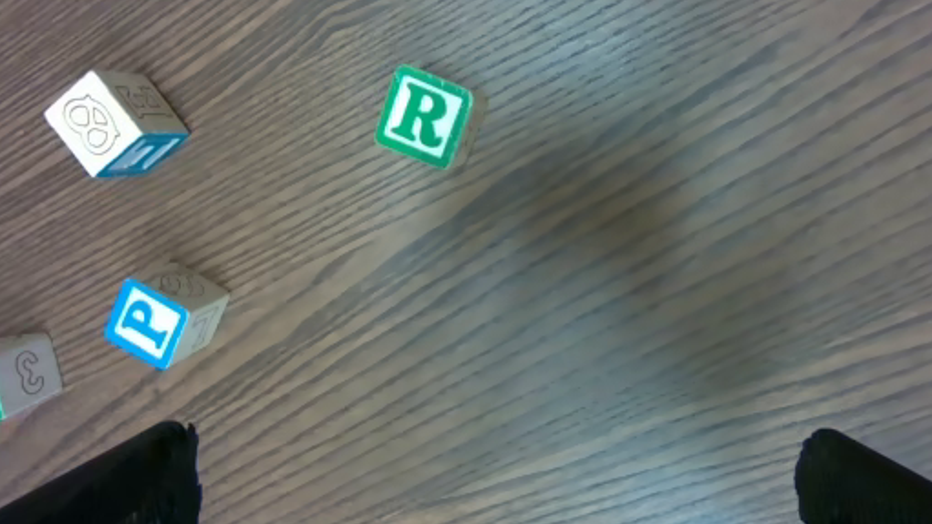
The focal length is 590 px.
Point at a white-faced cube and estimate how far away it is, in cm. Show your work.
Location: (112, 117)
Endpoints: (75, 156), (156, 91)
Size in the image = √((156 - 75)² + (156 - 91)²) = 104 px
Real size ≈ 4.0 cm
Depth = focal length · real size / size in the image = 590 · 4.0 / 104 = 22.7 cm
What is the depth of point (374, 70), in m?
0.239
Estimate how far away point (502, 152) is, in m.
0.239
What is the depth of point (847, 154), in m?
0.225
